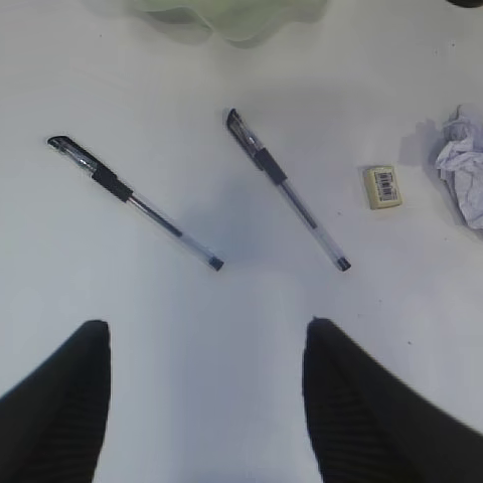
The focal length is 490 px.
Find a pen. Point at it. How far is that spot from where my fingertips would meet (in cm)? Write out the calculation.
Where the fingertips would meet: at (208, 355), depth ≈ 12.0 cm
Pen: at (257, 151), depth ≈ 37.8 cm
Ahead = object depth − fingertip depth = 37.8 − 12.0 = 25.8 cm
Right of the fingertips ≈ 4.2 cm
Down from the fingertips ≈ -8.8 cm
Total distance = √(ahead² + right² + down²) = √(25.8² + 4.2² + (-8.8)²) = 27.6 cm
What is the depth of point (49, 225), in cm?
34.0
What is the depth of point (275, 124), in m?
0.39
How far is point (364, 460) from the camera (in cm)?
8.2
